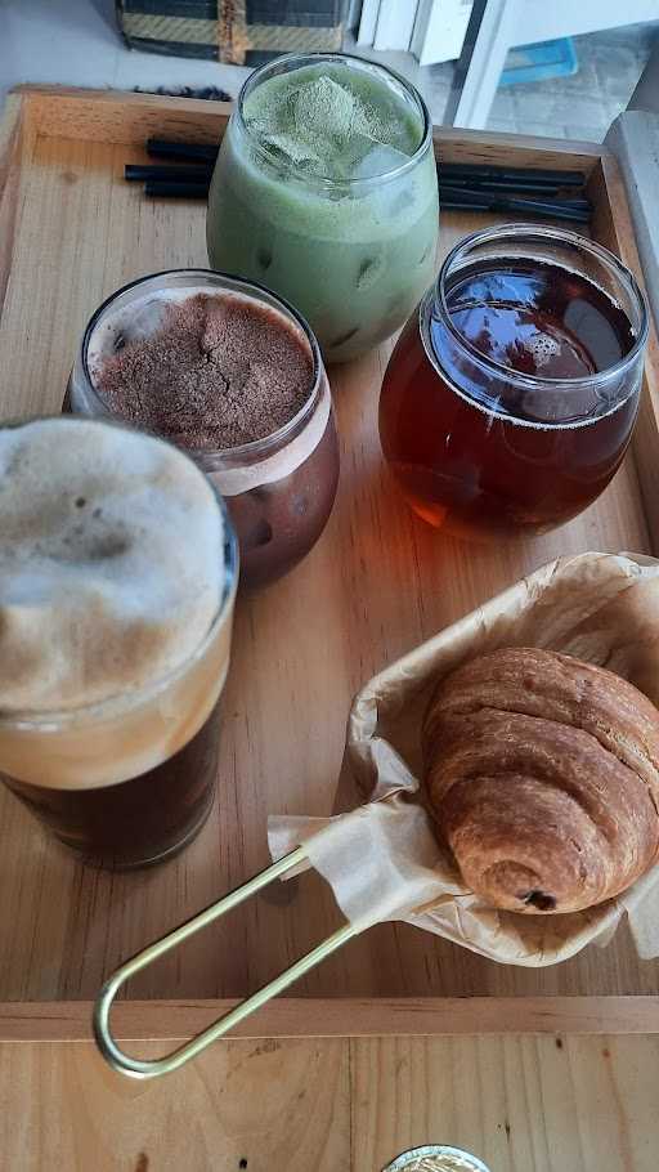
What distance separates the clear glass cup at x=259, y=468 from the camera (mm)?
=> ~469 mm
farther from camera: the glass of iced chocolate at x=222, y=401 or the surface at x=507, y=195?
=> the surface at x=507, y=195
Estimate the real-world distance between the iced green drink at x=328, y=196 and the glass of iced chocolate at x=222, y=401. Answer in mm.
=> ~87 mm
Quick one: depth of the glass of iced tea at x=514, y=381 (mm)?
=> ~482 mm
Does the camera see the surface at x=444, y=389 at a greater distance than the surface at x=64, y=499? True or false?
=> true
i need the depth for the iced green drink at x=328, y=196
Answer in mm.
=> ~516 mm
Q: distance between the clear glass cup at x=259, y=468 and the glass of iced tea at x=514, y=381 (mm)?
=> ~86 mm
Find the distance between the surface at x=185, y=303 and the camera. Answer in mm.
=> ~504 mm
